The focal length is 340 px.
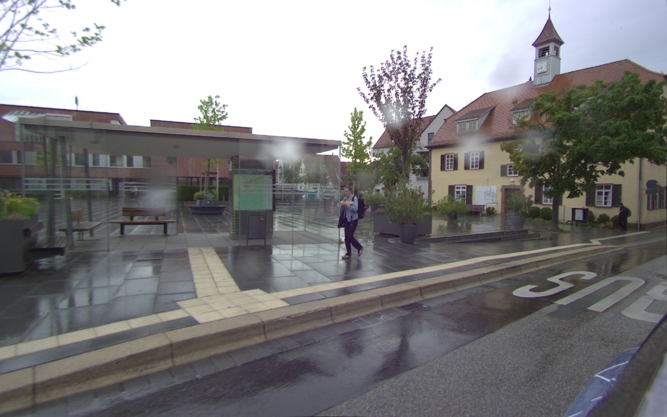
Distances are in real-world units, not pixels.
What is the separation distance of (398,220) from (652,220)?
22.4 metres

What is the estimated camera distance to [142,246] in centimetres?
853

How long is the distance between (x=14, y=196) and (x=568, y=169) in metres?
25.7

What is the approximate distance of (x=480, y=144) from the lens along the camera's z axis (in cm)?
3140

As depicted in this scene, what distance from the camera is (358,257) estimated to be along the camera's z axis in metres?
8.06

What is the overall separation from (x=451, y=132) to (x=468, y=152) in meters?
3.09

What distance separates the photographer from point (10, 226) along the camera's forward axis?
556 cm

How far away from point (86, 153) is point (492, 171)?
29.8 m

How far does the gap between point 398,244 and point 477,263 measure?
247cm

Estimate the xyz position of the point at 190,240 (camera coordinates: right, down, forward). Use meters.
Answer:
(-3.92, 0.97, 9.76)

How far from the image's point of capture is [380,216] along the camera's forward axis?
12606 mm

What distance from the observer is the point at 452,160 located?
37951mm

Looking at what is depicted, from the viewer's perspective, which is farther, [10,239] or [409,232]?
[409,232]

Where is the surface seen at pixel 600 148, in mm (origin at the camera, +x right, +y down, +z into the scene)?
(12442, -2471, 15832)

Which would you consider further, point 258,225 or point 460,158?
point 460,158

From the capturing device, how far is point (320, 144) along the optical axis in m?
10.2

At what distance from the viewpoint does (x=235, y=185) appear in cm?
1021

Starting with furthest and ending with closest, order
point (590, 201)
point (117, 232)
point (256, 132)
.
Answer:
point (590, 201), point (117, 232), point (256, 132)

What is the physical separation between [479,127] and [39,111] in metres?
63.1

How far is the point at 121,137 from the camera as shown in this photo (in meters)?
8.25

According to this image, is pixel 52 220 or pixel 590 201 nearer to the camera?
pixel 52 220

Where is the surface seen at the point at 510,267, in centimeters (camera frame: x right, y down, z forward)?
(418, 138, 794)

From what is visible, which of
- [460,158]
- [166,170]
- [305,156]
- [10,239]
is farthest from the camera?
[166,170]
